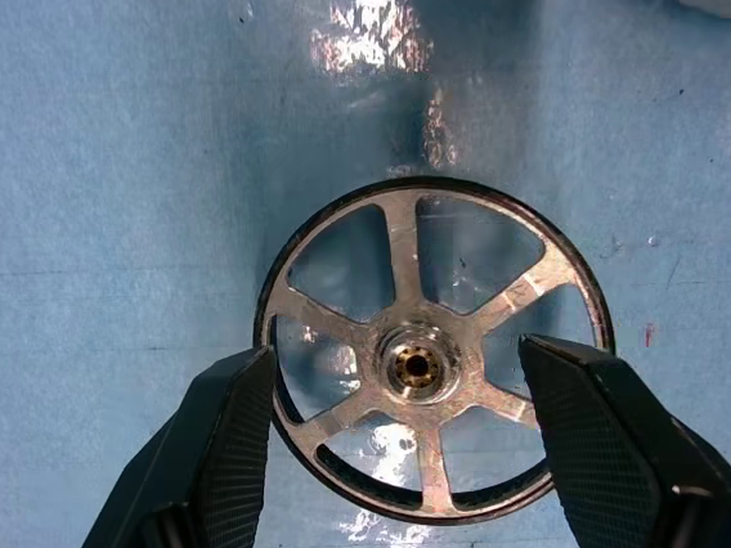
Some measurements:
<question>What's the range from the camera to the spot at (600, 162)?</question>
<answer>12.8 centimeters</answer>
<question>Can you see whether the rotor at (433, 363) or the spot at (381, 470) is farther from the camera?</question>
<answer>the spot at (381, 470)</answer>
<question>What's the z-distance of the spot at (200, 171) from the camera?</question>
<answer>13.4 centimeters</answer>
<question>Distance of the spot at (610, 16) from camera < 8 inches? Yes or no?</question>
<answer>yes</answer>
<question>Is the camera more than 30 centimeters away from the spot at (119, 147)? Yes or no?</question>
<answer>no</answer>
